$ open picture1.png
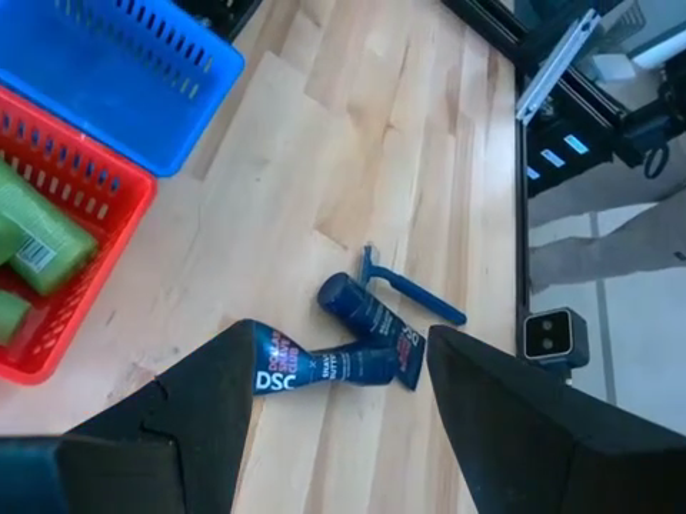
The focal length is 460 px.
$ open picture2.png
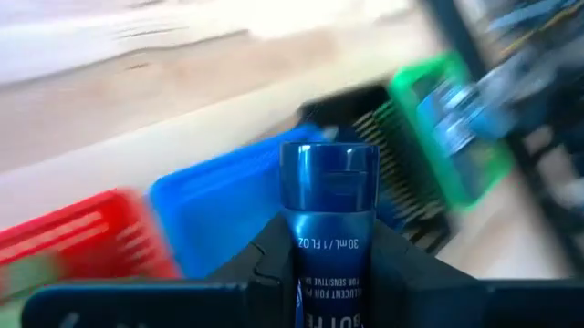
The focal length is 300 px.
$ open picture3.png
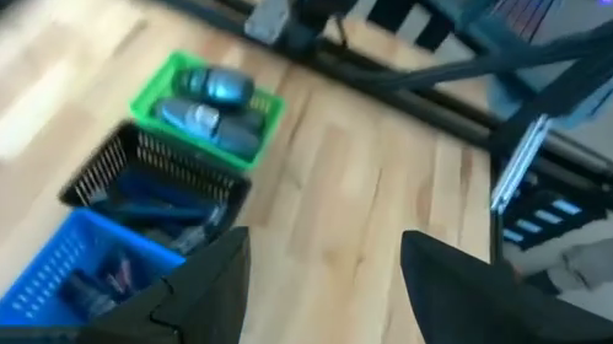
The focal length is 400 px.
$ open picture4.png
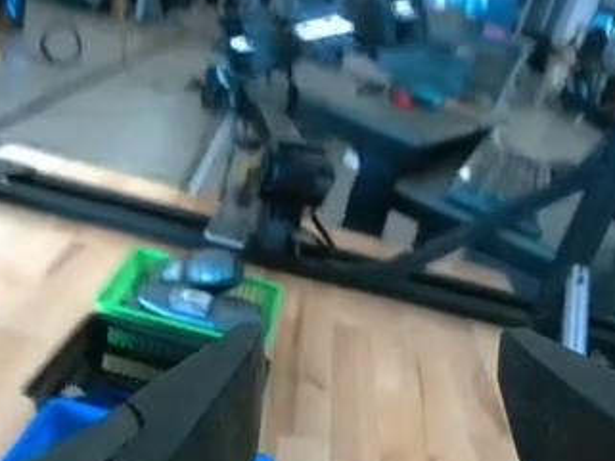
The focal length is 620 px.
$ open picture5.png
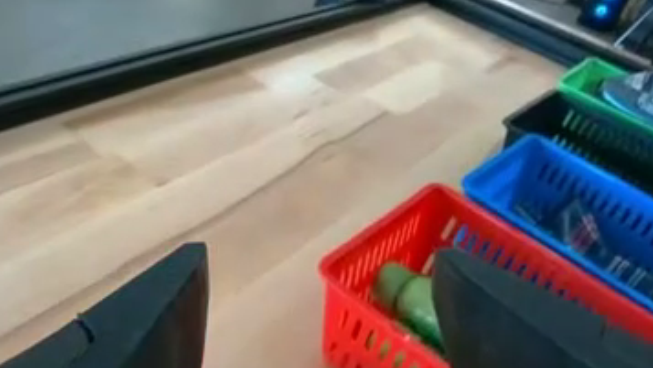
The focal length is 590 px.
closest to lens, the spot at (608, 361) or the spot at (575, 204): spot at (608, 361)
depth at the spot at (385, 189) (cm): 40
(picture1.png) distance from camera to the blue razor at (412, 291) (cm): 38
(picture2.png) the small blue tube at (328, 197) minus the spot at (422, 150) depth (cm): -20
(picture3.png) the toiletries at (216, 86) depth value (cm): 44
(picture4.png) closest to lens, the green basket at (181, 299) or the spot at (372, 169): green basket at (181, 299)
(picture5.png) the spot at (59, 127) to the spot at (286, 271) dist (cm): 18
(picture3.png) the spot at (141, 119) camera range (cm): 41
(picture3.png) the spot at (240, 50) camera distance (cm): 58
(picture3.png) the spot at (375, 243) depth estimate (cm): 50
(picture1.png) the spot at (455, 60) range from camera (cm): 58
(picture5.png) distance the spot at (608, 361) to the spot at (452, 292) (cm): 3
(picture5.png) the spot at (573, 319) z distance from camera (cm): 8
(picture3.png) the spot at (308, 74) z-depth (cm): 60
